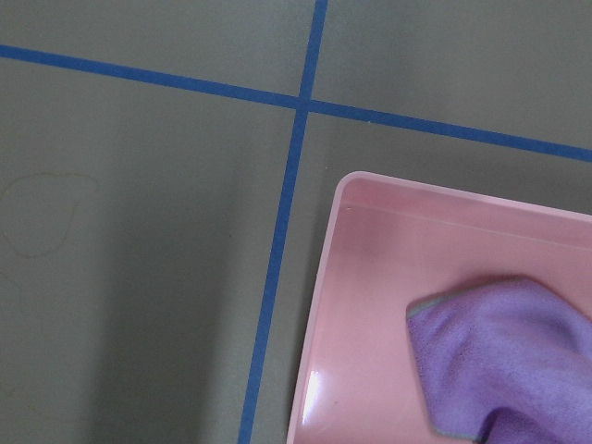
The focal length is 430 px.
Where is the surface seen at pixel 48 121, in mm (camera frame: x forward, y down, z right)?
(351, -81, -204)

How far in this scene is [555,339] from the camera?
33.7 centimetres

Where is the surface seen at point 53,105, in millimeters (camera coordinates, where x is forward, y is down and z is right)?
(351, -94, -201)

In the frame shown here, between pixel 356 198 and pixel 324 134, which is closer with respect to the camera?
pixel 356 198

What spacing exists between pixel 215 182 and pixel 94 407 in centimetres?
20.7

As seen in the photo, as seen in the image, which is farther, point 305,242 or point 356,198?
point 305,242

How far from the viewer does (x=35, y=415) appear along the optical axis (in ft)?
1.13

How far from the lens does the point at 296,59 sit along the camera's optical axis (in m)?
0.36

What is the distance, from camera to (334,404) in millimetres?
349

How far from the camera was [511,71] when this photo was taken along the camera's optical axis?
362 mm

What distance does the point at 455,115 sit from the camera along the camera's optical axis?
36.0 centimetres

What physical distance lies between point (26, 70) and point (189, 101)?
136 mm

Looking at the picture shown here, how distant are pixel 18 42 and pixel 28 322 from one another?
9.10 inches

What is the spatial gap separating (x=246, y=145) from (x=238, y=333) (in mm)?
155

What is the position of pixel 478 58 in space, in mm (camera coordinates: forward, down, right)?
(362, -137, 154)

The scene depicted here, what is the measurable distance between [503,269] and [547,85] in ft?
0.53

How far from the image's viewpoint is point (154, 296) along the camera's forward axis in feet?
1.15

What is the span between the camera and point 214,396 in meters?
0.35

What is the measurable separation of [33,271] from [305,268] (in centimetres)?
22.2

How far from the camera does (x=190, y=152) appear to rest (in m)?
0.35

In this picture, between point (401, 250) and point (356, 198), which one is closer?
point (356, 198)
